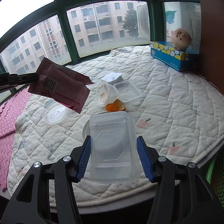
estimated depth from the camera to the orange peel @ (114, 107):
25.6 cm.
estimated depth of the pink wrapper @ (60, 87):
18.8 cm.
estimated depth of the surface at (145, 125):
23.1 cm.
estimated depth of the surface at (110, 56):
59.4 cm.
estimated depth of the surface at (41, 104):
37.8 cm.
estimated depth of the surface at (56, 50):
56.0 cm.
